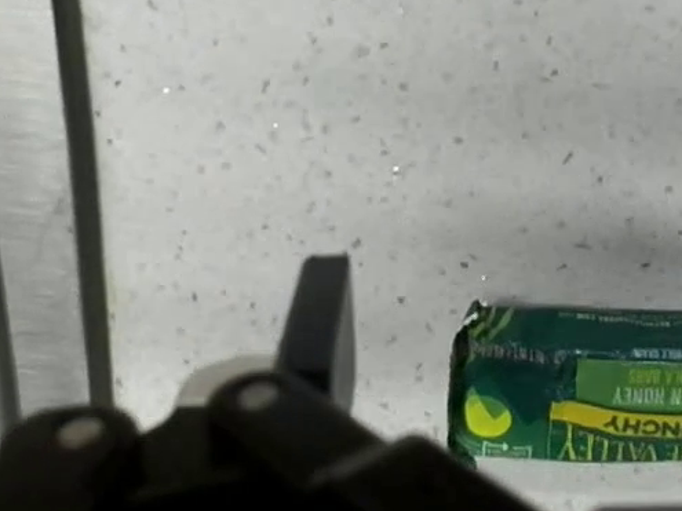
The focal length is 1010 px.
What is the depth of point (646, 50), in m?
0.263
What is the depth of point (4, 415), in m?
0.311
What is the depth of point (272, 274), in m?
0.291
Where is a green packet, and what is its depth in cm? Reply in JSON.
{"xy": [586, 383], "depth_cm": 27.0}
